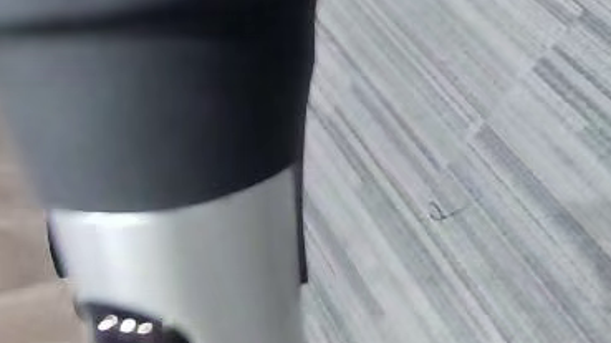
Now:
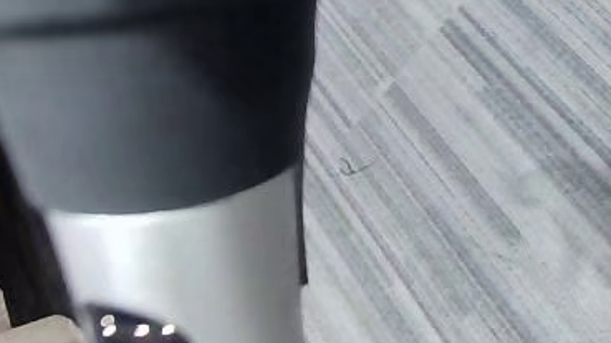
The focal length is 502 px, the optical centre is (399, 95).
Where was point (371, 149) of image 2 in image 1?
[462, 193]
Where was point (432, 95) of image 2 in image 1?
[528, 136]
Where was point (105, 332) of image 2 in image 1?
on the gripper
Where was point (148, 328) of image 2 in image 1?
on the gripper
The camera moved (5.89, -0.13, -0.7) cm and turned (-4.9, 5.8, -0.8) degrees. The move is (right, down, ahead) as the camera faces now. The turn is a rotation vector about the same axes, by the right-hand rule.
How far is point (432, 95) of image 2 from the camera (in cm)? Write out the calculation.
Same point in image 1: (528, 136)
Lens distortion: small
Without the rotation = (528, 136) rotated by (4.9, -5.8, 0.8) degrees = (474, 94)
Shift in x = 474 - 432 = 42 px
Pixels from centre = 474 - 399 = 75 px
Depth = (focal length * move right - pixels from centre * move ahead) / shift = (502 * 5.89 - 75 * (-0.7)) / 42 = (2956.78 - (-52.5)) / 42 = 3009.28 / 42 = 71.6 cm
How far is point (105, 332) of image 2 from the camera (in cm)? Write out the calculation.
Same point in image 1: it moves with the camera, so can't triangulate
Depth ≈ 6.3 cm
